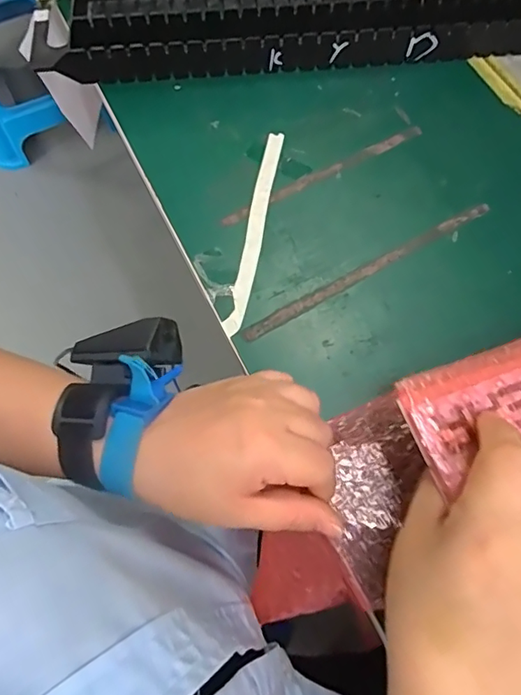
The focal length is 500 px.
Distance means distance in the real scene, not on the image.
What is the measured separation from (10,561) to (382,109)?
392mm

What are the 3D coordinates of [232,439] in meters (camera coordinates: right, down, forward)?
(-0.013, 0.045, 0.252)

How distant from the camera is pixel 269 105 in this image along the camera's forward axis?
0.394 m

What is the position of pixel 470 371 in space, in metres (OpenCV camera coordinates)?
(0.115, 0.013, 0.271)

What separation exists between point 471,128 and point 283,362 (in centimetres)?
24.8

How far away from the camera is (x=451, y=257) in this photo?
0.352m

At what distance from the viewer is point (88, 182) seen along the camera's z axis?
1365 millimetres

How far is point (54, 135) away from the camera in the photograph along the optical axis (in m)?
1.268

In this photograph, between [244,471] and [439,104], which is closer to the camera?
[244,471]

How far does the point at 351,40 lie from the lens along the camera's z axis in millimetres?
389

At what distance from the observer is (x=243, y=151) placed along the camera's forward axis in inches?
15.04

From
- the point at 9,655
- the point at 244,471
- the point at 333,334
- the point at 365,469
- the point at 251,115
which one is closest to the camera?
the point at 9,655

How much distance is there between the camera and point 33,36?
0.402m

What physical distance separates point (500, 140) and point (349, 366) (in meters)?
0.227

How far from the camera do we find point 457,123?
0.390 m

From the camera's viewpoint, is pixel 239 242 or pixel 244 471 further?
pixel 239 242

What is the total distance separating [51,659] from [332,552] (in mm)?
166

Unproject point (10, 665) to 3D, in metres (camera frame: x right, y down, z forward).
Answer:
(-0.080, 0.101, 0.166)

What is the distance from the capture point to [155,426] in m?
0.274

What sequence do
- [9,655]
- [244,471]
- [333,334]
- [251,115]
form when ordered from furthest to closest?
[251,115]
[333,334]
[244,471]
[9,655]

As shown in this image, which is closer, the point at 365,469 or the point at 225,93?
the point at 365,469

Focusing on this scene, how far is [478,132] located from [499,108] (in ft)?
0.109

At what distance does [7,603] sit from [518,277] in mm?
345
